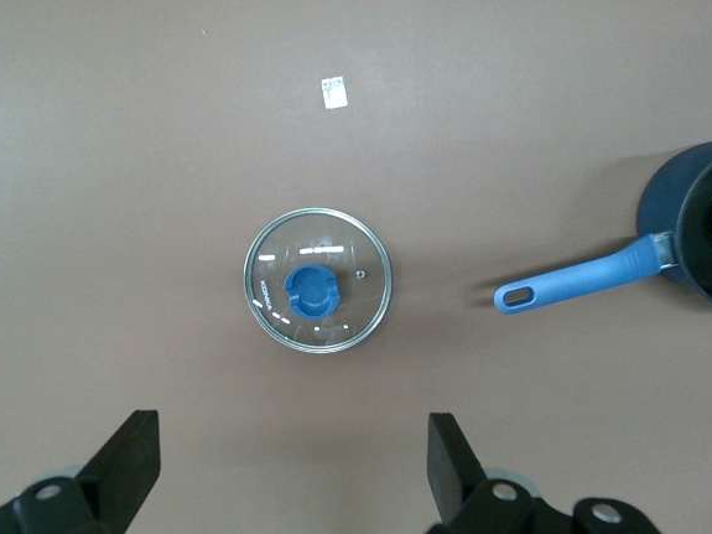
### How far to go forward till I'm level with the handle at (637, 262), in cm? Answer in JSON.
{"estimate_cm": 27.4}

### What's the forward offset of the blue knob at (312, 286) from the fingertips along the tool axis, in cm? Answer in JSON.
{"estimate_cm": 35.7}

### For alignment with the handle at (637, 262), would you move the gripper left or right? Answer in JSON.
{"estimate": "right"}

